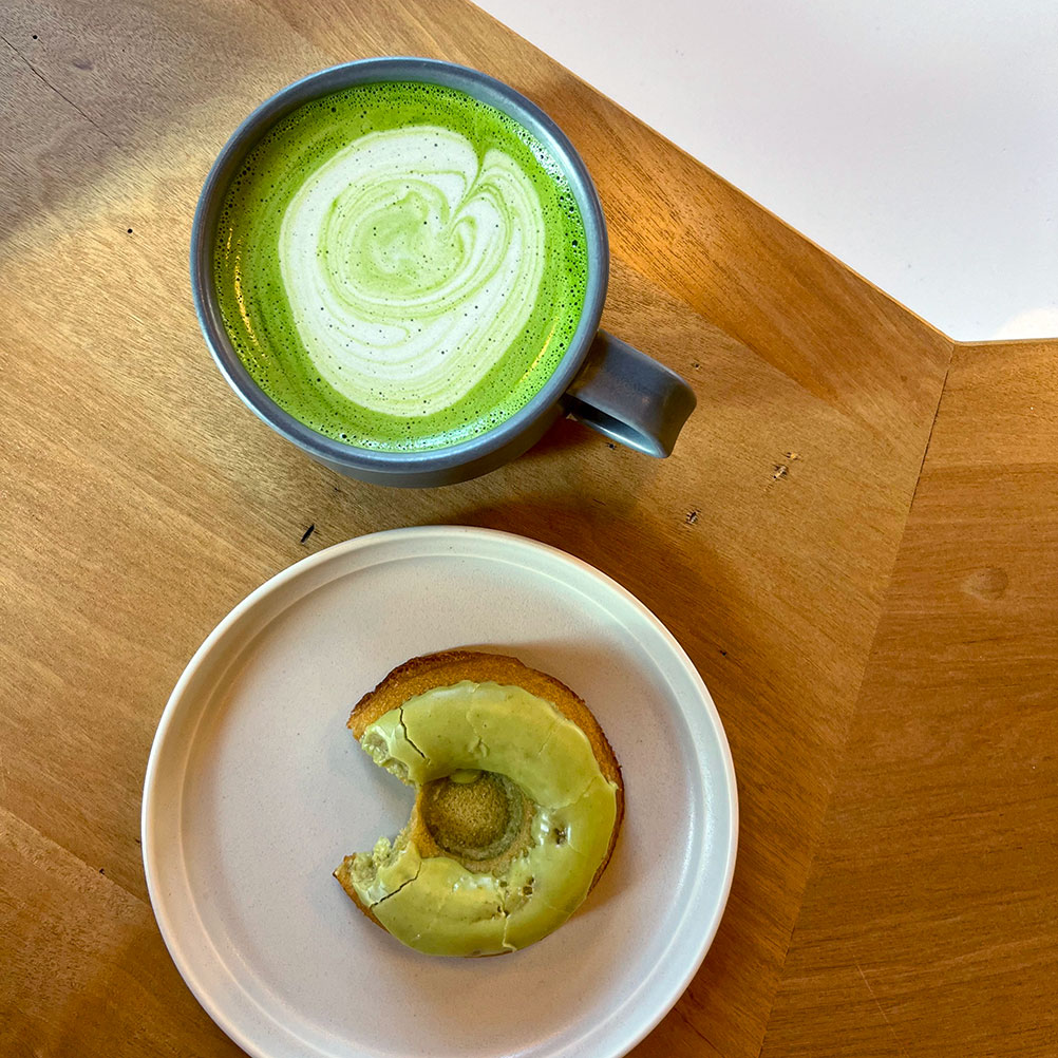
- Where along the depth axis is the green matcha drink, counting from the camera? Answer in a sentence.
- From the viewpoint of this photo, the green matcha drink is 0.371 meters away.
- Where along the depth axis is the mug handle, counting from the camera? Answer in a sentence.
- From the viewpoint of this photo, the mug handle is 0.355 meters away.
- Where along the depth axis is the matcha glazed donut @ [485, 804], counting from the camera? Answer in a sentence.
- From the viewpoint of this photo, the matcha glazed donut @ [485, 804] is 0.420 meters away.
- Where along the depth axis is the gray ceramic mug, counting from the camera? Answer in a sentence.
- From the viewpoint of this photo, the gray ceramic mug is 0.356 meters away.
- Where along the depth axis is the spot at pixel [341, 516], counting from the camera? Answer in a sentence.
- From the viewpoint of this photo, the spot at pixel [341, 516] is 0.429 meters away.
